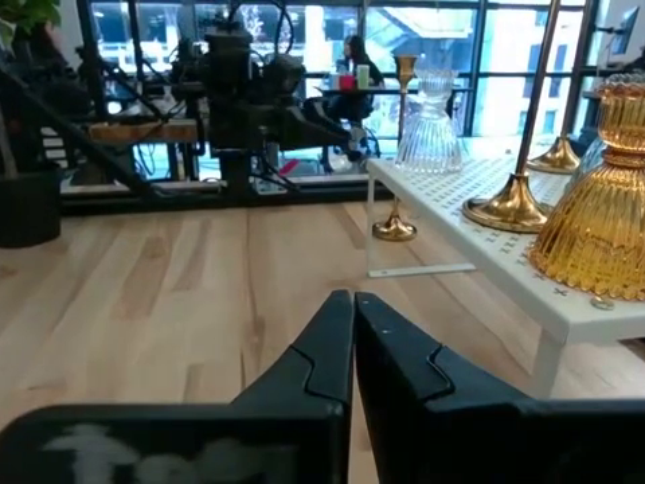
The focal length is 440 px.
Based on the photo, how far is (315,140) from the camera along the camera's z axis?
1.914 ft

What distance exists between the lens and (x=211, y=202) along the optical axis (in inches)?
28.99

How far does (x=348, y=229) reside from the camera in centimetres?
65.3

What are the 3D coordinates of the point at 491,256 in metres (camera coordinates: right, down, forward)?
(0.092, 0.008, 0.238)

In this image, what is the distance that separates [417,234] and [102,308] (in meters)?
0.415

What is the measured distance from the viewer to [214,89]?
0.591 meters

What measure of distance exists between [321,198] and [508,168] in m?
0.389

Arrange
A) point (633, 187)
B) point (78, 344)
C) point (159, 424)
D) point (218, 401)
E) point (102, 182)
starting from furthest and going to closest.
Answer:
point (102, 182), point (78, 344), point (218, 401), point (633, 187), point (159, 424)

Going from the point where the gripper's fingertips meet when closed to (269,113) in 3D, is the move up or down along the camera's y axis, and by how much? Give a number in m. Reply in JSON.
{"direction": "up", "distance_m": 0.190}

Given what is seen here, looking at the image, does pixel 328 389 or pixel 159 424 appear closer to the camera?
pixel 159 424

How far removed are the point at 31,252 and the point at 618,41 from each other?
4078 mm

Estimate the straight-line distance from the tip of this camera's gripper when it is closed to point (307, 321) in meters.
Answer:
0.322

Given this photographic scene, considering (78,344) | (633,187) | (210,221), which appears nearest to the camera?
(633,187)

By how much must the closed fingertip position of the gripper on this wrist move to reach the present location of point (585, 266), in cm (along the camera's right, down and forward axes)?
(11.3, -0.7, 9.4)

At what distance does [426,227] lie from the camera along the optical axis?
0.649 metres

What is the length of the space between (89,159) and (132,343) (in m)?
0.430

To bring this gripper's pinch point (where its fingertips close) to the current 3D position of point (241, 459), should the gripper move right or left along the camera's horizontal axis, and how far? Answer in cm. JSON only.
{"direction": "left", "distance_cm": 1.6}

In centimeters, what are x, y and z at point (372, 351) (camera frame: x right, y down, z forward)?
(1.0, 2.1, 8.4)

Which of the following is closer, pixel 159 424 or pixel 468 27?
pixel 159 424

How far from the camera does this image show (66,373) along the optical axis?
1.159ft

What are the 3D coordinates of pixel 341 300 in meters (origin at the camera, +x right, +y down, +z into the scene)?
(0.004, 0.013, 0.098)

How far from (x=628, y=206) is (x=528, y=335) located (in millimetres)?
240

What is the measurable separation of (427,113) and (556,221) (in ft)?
0.732

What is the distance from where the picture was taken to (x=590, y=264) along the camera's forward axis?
201 mm

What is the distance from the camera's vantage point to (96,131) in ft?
2.310

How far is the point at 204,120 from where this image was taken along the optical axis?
670 mm
